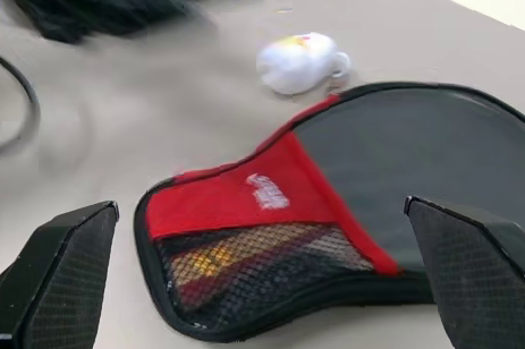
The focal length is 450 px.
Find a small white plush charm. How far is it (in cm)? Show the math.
Location: (301, 62)
Edge pixels: (260, 77), (339, 51)
Apparent size = √((339 − 260)² + (77 − 51)²) = 83 px
Actual size ≈ 6.7 cm
Depth = focal length × actual size / apparent size = 450 × 6.7 / 83 = 36.3 cm
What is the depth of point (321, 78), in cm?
35.9
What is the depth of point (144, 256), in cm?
25.2
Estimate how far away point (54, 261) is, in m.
0.071
